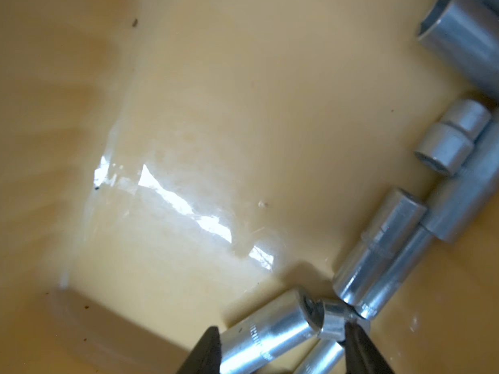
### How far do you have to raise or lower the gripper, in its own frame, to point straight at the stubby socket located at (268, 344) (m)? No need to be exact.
You'd move 0.02 m down.

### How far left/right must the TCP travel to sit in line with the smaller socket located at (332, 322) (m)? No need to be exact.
From here, 0.02 m to the right.

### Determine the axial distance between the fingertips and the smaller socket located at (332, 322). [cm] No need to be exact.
I'd say 2 cm.

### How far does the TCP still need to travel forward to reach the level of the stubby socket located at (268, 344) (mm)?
I'd say 14 mm.

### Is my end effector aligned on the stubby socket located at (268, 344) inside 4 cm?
yes

